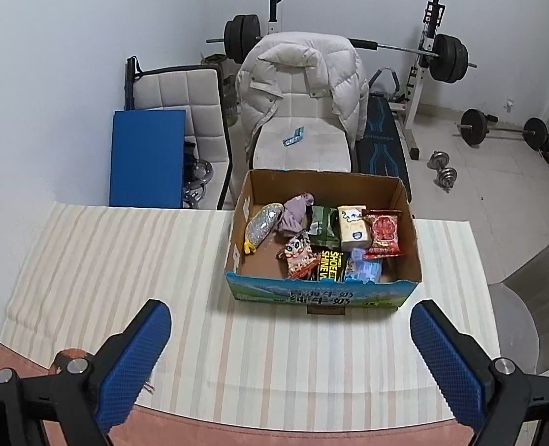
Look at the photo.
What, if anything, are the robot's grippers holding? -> Nothing.
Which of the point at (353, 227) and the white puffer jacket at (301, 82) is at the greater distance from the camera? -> The white puffer jacket.
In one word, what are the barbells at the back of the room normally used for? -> Exercise
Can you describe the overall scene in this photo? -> An open cardboard box holding several colourful packets and a bundled cloth sits on a table with a striped cream cover. Behind the table are a chair with a light padded jacket over it, a folded chair and a blue board. Barbells and dumbbells are in the background, and robot gripper parts show at the lower left and right.
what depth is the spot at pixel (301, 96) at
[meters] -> 1.281 m.
